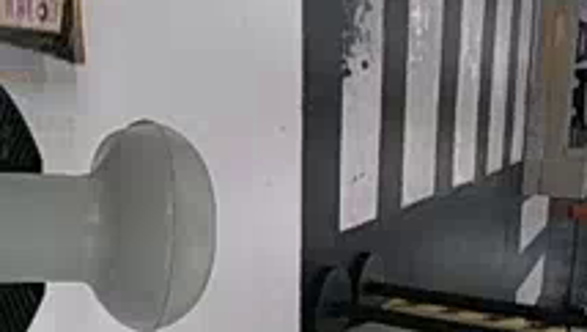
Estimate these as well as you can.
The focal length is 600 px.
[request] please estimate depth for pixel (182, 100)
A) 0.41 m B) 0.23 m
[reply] A
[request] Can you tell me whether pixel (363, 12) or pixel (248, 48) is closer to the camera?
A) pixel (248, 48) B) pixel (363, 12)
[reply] A
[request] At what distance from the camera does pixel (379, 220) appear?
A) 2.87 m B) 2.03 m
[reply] A
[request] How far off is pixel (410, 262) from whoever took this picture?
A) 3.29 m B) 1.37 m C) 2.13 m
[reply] A
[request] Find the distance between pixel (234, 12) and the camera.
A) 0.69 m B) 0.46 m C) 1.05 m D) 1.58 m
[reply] B
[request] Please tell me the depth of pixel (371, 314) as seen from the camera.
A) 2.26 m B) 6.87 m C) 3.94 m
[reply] A
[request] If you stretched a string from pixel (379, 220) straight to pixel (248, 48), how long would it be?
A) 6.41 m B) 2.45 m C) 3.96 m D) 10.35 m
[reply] B
